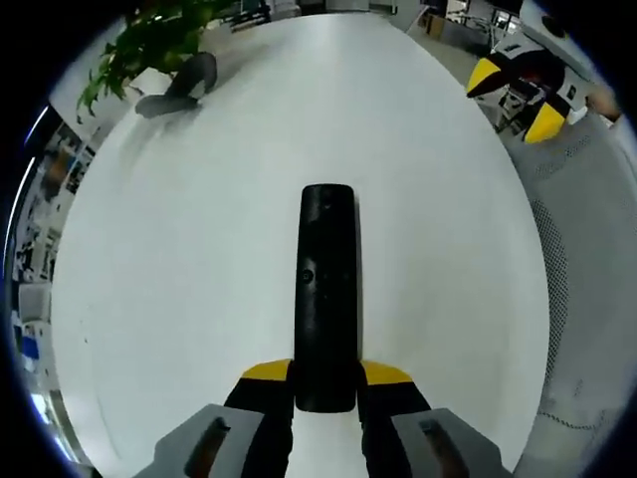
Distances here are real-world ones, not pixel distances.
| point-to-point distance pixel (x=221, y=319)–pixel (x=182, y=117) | 0.346 meters |
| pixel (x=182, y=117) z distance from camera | 0.234 meters |
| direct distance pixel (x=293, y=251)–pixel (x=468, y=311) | 0.134 meters |
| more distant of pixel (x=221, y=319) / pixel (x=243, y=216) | pixel (x=243, y=216) |
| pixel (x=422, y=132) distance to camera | 0.173 meters |
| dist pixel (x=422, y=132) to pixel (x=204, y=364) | 0.288 meters |
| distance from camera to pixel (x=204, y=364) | 0.127 meters |
